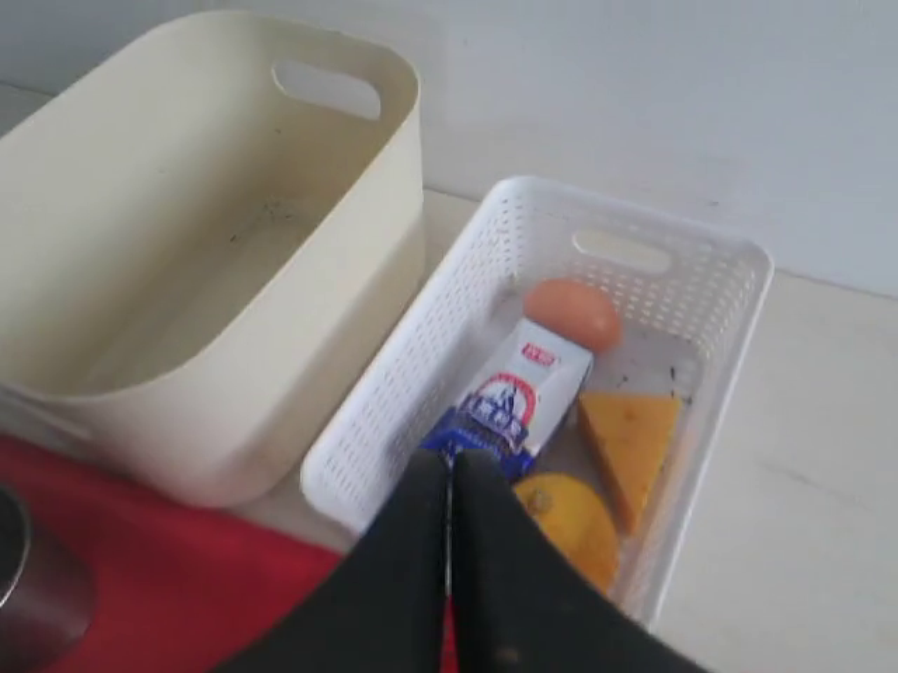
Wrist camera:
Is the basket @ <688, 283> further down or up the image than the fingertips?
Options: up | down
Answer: up
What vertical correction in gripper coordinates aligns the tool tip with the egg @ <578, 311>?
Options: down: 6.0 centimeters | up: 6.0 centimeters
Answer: down: 6.0 centimeters
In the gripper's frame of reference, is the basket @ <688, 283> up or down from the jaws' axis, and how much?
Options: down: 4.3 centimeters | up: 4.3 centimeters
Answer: down: 4.3 centimeters
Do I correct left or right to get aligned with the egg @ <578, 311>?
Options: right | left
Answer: right
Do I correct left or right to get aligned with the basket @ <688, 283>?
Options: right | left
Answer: right
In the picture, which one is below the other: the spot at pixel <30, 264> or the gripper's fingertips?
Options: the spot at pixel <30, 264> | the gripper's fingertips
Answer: the gripper's fingertips
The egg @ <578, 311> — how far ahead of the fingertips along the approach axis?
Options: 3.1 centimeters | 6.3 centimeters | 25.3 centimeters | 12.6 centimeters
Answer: 25.3 centimeters
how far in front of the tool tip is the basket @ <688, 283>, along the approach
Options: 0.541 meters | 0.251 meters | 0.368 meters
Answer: 0.251 meters
